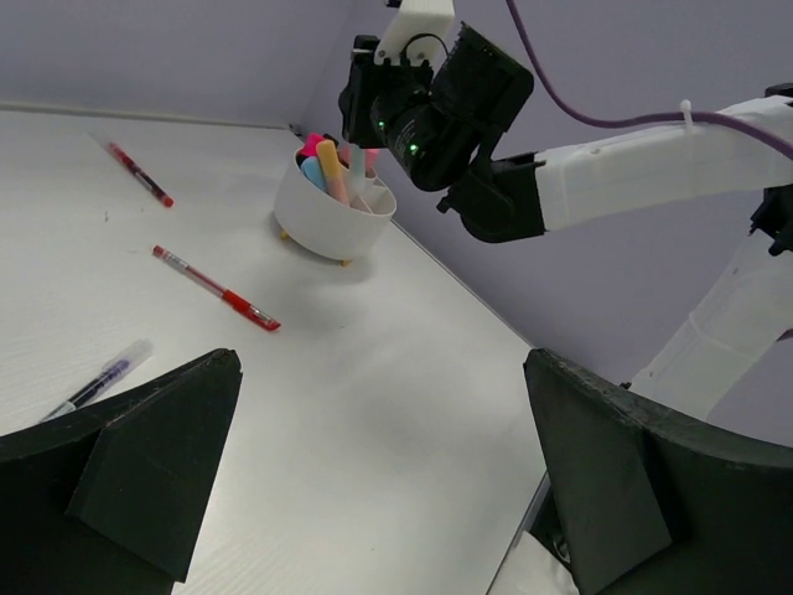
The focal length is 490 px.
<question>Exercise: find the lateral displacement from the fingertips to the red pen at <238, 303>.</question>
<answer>I'd say 6.2 inches left.</answer>
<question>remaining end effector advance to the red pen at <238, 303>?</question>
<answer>9.1 inches along the approach axis.</answer>
